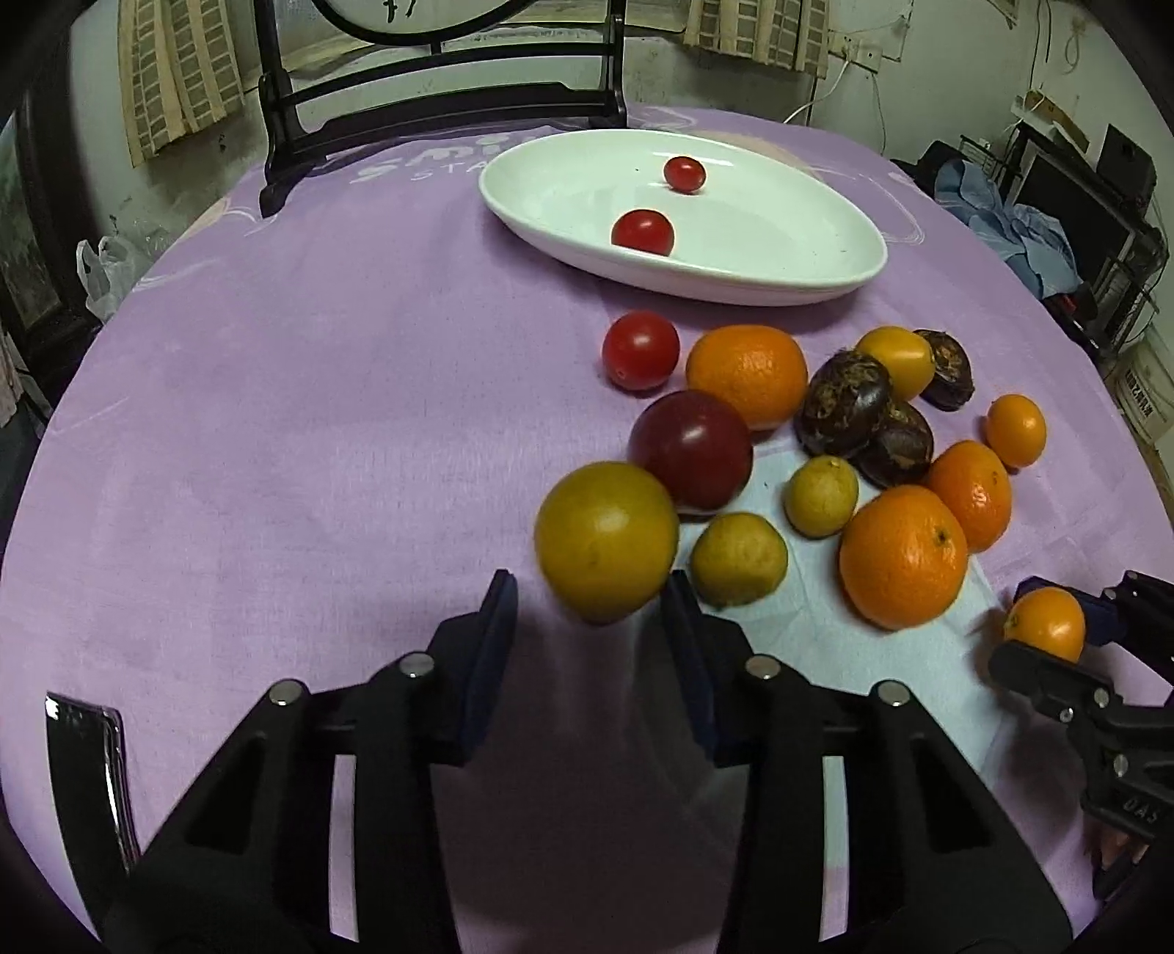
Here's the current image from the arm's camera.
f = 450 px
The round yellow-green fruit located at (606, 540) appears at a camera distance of 0.102 metres.
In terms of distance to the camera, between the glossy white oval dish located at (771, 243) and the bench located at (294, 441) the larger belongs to the glossy white oval dish.
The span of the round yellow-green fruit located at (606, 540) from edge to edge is 0.037 metres.
